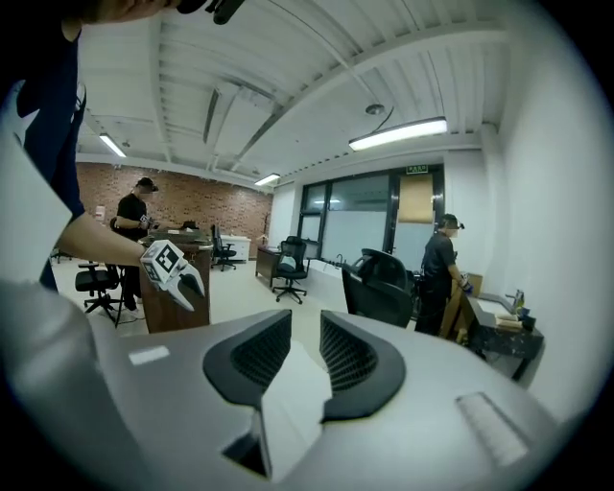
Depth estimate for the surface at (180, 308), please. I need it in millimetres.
613 mm.

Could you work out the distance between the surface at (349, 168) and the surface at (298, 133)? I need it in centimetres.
124.7 cm.

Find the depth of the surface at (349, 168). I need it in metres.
2.794 m.

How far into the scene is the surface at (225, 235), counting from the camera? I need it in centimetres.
409.7 cm.

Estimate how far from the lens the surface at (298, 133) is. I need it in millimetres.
2180 mm.

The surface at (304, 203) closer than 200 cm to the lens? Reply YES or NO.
NO.

